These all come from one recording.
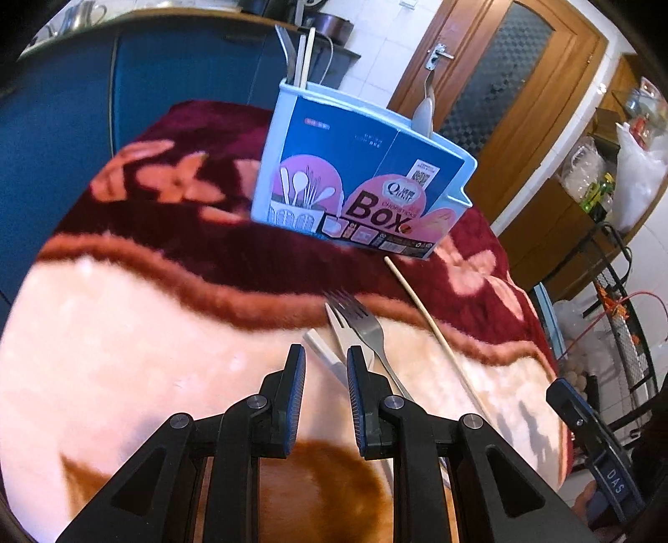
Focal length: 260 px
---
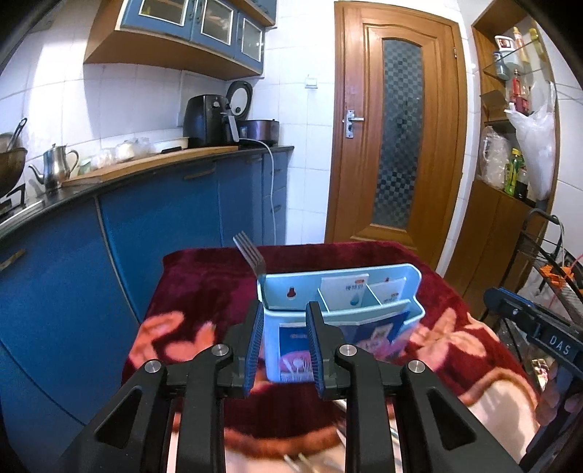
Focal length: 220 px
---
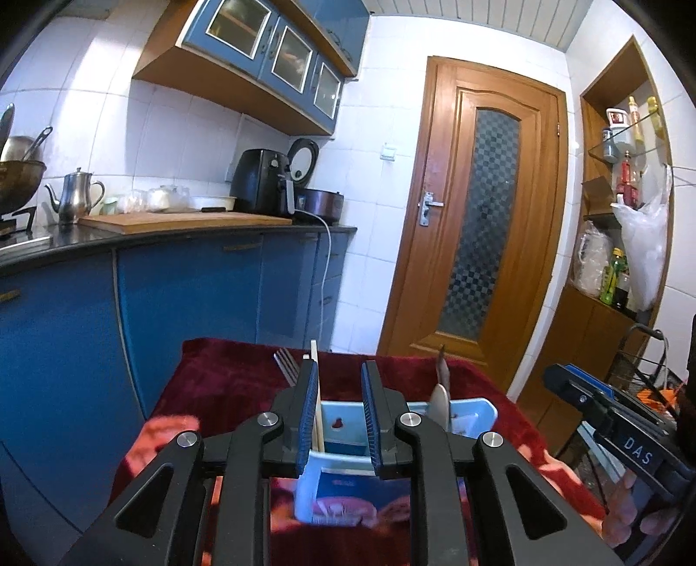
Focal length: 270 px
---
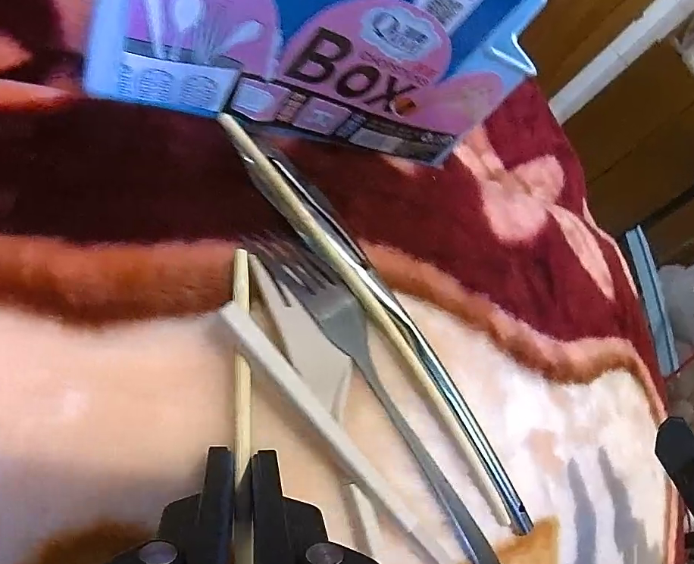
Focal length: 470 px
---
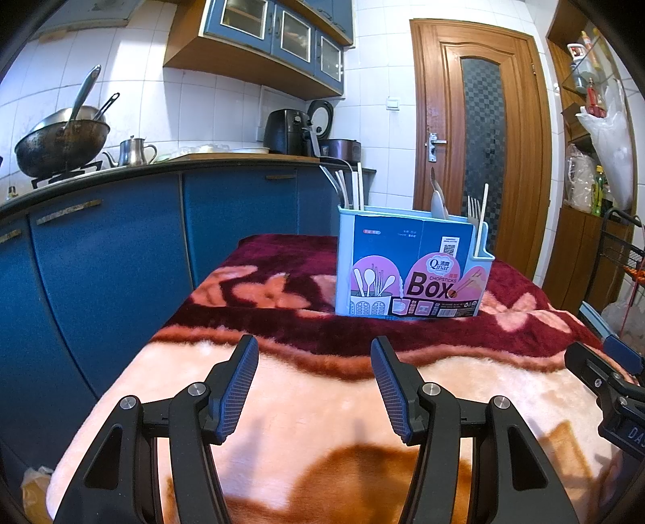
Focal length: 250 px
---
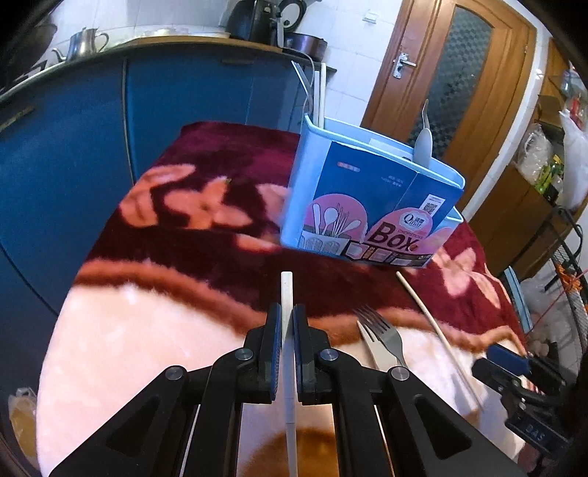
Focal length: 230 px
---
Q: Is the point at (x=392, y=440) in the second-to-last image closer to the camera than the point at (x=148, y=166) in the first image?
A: yes
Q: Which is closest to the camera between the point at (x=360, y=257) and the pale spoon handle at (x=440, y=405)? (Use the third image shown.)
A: pale spoon handle at (x=440, y=405)
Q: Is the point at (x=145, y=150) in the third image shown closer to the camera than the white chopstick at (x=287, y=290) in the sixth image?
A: no
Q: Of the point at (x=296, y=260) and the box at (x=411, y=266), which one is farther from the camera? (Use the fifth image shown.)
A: point at (x=296, y=260)
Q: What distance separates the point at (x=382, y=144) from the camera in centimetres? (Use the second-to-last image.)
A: 136.6
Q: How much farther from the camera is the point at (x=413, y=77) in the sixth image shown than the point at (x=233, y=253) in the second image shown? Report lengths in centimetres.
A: 36.3
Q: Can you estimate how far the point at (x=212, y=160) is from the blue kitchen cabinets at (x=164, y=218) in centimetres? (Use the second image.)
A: 28.2
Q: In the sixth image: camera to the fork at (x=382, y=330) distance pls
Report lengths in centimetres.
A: 16.6
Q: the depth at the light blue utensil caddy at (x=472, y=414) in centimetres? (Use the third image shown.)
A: 24.1
